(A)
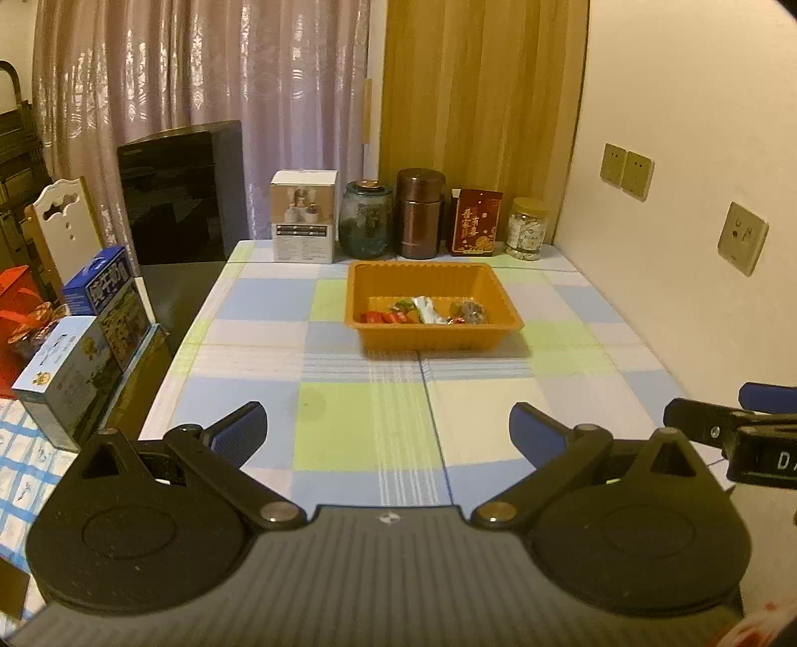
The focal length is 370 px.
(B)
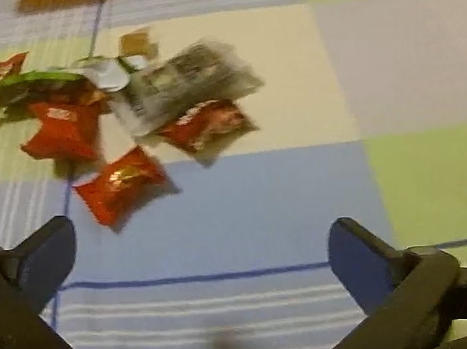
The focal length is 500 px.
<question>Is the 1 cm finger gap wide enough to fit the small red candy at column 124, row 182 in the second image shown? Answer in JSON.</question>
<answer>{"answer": false}</answer>
